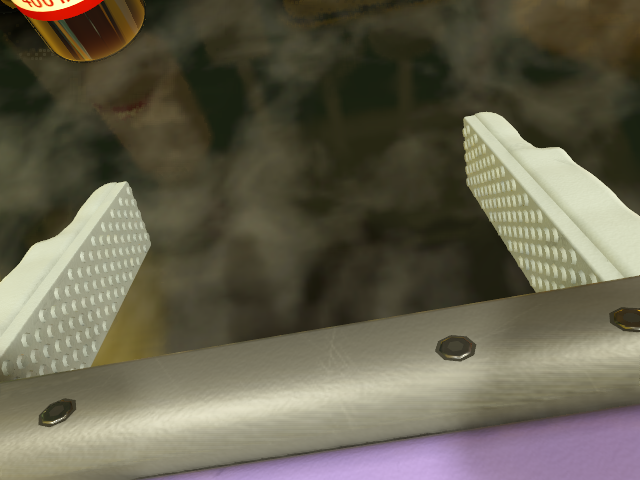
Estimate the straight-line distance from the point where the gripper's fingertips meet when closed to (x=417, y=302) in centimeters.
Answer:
8.6

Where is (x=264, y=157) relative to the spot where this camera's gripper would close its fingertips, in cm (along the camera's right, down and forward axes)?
(-2.1, -2.3, 9.9)

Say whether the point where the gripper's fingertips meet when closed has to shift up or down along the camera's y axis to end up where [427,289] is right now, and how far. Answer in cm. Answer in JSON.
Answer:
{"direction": "down", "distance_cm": 3.9}

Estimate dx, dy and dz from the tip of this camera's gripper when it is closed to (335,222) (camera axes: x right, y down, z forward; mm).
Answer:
(14, 10, 78)

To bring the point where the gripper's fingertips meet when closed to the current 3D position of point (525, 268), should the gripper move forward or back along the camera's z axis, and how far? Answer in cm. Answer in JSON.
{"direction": "back", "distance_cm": 5.1}

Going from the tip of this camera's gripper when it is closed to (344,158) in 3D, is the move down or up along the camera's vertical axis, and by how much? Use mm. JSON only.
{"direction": "up", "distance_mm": 21}

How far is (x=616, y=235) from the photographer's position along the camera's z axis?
0.101 m

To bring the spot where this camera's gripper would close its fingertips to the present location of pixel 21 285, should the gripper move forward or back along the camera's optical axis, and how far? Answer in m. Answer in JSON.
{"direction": "back", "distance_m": 0.056}

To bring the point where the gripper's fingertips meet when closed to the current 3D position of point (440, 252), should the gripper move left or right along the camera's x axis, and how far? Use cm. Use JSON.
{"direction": "right", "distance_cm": 5.9}

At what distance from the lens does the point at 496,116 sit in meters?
0.168

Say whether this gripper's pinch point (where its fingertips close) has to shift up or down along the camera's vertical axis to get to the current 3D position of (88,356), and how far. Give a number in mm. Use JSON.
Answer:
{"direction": "down", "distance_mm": 47}

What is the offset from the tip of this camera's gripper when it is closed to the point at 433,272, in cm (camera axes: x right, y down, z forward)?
(5.5, 3.2, 6.1)

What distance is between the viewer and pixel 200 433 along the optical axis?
64 mm

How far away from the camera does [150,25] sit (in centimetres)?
33.6

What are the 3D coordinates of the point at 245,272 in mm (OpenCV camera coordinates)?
(-34, 15, 258)

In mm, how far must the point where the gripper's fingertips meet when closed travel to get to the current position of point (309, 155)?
98

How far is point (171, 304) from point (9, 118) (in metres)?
0.157

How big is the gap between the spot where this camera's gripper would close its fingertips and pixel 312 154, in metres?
0.099

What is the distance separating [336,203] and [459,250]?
6.0 cm

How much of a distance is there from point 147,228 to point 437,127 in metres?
0.149
